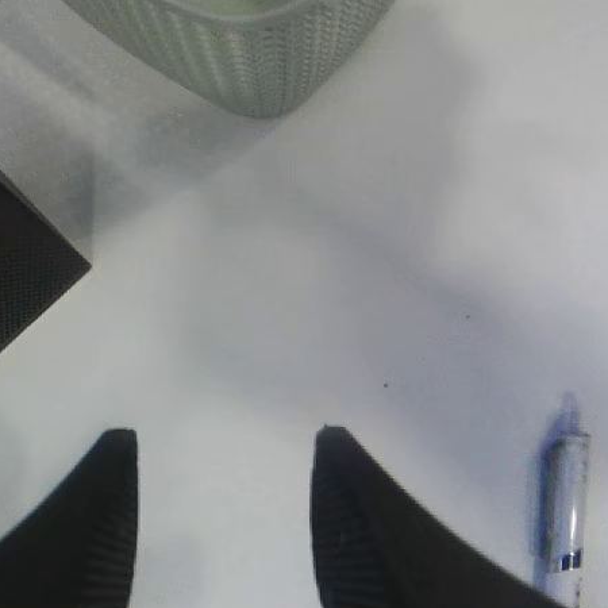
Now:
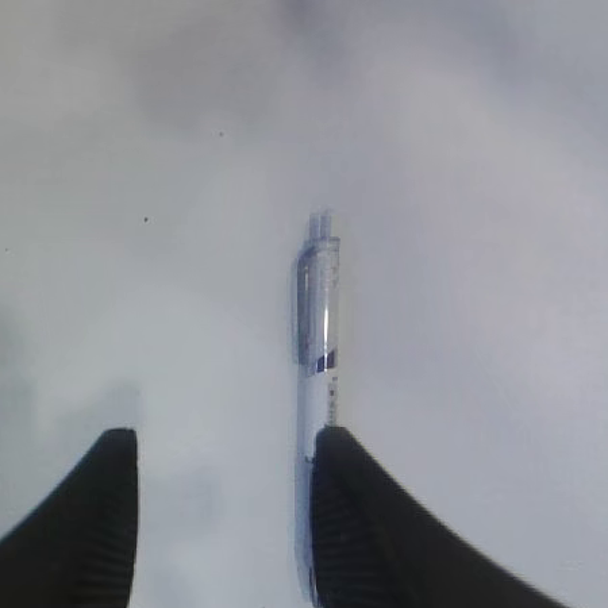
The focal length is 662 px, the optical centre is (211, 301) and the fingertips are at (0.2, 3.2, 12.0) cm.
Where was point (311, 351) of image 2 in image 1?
[555, 547]
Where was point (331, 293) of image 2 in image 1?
[580, 490]
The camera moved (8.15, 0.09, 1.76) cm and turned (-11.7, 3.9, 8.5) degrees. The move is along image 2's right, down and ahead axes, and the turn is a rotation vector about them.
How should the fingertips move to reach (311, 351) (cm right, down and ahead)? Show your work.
In image 1: (555, 547)
Lens distortion: small
Without the rotation = (555, 547) rotated by (11.7, -3.9, -8.5) degrees = (506, 352)
Shift in x = 506 − 311 = 195 px
Pixels from centre = 506 − 211 = 295 px
Depth = (focal length × move right − pixels from centre × move ahead) ÷ shift = (662 × 8.15 − 295 × 1.76) ÷ 195 = (5395.3 − 519.2) ÷ 195 = 4876.1 ÷ 195 = 25.0 cm
Right of the camera = (x − centre x) × depth ÷ focal length = (311 − 211) × 25.0 ÷ 662 = 3.8 cm
Down from the camera = (y − centre y) × depth ÷ focal length = (351 − 301) × 25.0 ÷ 662 = 1.9 cm
From the fingertips = (right, down, depth) − fingertips = (3.8, 1.9, 25.0) − (0.2, 3.2, 12.0) = (3.6, -1.3, 13.0) cm
Between the fingers? no
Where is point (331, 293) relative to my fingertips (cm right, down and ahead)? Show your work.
In image 1: (580, 490)
Lens distortion: small
Without the rotation = (580, 490) rotated by (11.7, -3.9, -8.5) degrees = (526, 297)
Shift in x = 526 − 331 = 195 px
Pixels from centre = 526 − 211 = 315 px
Depth = (focal length × move right − pixels from centre × move ahead) ÷ shift = (662 × 8.15 − 315 × 1.76) ÷ 195 = (5395.3 − 554.4) ÷ 195 = 4840.9 ÷ 195 = 24.8 cm
Right of the camera = (x − centre x) × depth ÷ focal length = (331 − 211) × 24.8 ÷ 662 = 4.5 cm
Down from the camera = (y − centre y) × depth ÷ focal length = (293 − 301) × 24.8 ÷ 662 = -0.3 cm
From the fingertips = (right, down, depth) − fingertips = (4.5, -0.3, 24.8) − (0.2, 3.2, 12.0) = (4.3, -3.5, 12.8) cm
Between the fingers? no
